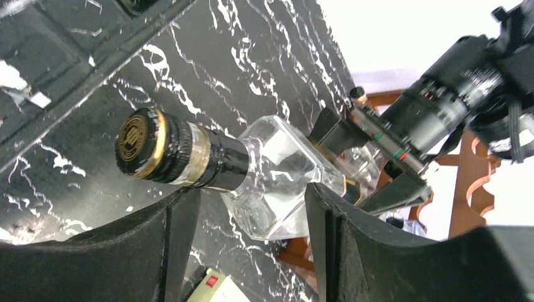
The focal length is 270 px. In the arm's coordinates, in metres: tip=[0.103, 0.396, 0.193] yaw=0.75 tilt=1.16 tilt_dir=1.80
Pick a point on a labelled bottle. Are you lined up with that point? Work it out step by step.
Labelled bottle: pixel (260, 167)
Spot straight below the gripper: (244, 185)
Offset right in the picture: about 0.012 m
Offset up in the picture: about 0.010 m
Picture right, in the arm's axes = (cos(yaw), sin(yaw)) = (cos(0.75), sin(0.75)) = (0.732, 0.682)
Picture up, in the arm's axes = (-sin(yaw), cos(yaw)) = (-0.682, 0.732)
Move = offset right * picture right + offset up * picture up = 0.012 * (0.732, 0.682) + 0.010 * (-0.682, 0.732) = (0.002, 0.016) m
Target = tip + move = (0.103, 0.396) + (0.002, 0.016) = (0.105, 0.412) m
Distance to move = sqrt(0.002^2 + 0.016^2) = 0.016 m
Lined up (within 0.02 m)? 0.016 < 0.02, so yes
